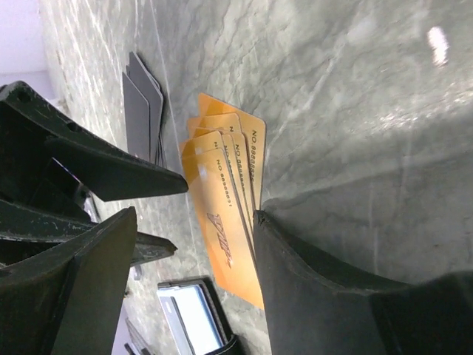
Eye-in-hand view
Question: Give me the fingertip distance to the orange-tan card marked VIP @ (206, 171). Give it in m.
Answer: 0.039

